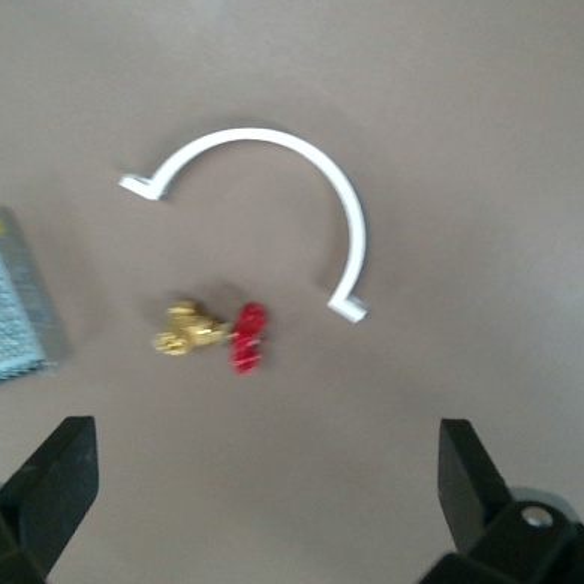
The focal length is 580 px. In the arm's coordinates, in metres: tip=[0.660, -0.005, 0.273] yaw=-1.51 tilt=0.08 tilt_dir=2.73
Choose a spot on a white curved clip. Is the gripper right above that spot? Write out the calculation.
White curved clip: pixel (151, 187)
Where the gripper would land: (304, 254)
Gap right in the image ~ -0.108 m
Gap up in the image ~ 0.055 m
Image right, in the arm's axes = (cos(yaw), sin(yaw)) = (cos(-1.51), sin(-1.51)) = (0.061, -0.998)
Image up, in the arm's axes = (-sin(yaw), cos(yaw)) = (0.998, 0.061)
Move = gap right * image right + gap up * image up = -0.108 * (0.061, -0.998) + 0.055 * (0.998, 0.061) = (0.048, 0.111) m
New position = tip + move = (0.660, -0.005) + (0.048, 0.111) = (0.708, 0.106) m
Distance to move = sqrt(0.048**2 + 0.111**2) = 0.121 m
Lined up (within 0.02 m)? 0.121 >= 0.02, so no
